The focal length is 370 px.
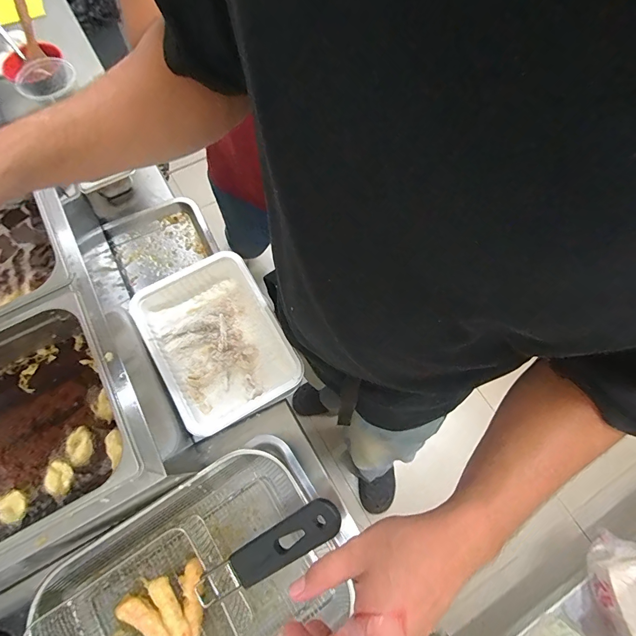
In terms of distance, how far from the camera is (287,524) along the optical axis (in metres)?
0.365

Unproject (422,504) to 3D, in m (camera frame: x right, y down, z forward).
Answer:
(0.325, 0.582, 1.153)

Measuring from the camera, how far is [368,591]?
0.252 metres

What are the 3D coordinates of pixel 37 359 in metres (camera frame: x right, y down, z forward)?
(-0.397, 0.058, 0.524)

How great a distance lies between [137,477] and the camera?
1.351 ft

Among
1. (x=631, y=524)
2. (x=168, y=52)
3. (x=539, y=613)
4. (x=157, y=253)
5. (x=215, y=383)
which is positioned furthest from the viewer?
(x=631, y=524)

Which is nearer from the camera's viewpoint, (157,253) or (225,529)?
(225,529)

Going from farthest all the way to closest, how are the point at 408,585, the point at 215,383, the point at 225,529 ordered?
the point at 215,383, the point at 225,529, the point at 408,585

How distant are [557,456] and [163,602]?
0.494 m

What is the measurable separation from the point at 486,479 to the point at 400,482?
1.006 metres

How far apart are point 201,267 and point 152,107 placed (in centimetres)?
31.5

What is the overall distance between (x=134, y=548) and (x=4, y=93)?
1.042 m

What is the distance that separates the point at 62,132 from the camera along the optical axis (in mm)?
289

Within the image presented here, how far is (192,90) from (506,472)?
0.418m

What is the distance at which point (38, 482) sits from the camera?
478mm

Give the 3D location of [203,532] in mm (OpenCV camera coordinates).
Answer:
(-166, 311, 536)

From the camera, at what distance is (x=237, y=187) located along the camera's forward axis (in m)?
0.801

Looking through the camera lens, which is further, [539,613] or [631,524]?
[631,524]

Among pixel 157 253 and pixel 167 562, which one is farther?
pixel 157 253

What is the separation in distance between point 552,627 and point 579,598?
0.107m

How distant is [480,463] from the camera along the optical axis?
31.6cm

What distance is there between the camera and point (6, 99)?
0.872 meters

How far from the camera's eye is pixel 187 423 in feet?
1.816
